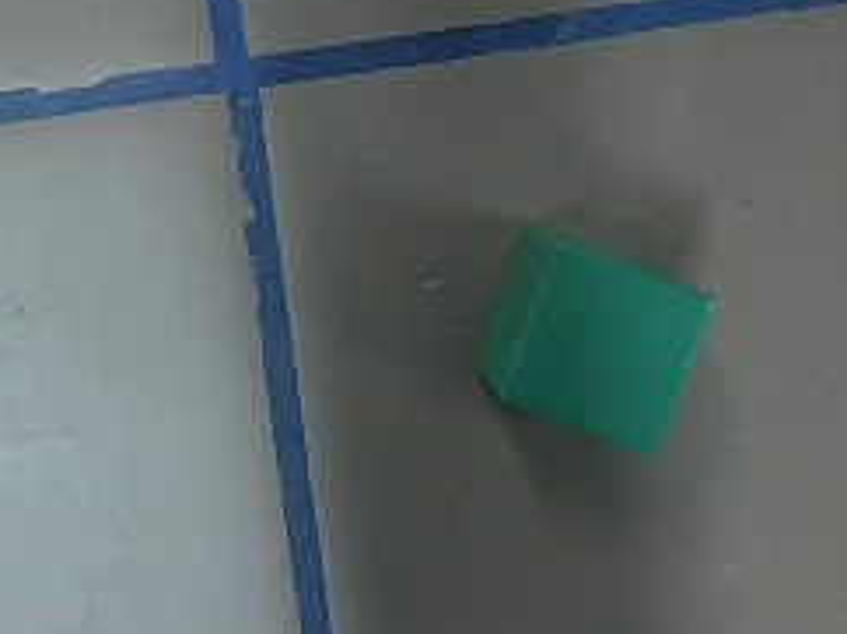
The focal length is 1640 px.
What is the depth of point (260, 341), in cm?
52.0
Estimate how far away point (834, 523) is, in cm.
53.0
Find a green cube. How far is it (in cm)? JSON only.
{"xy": [593, 338], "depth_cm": 46.5}
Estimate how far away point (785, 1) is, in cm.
50.8
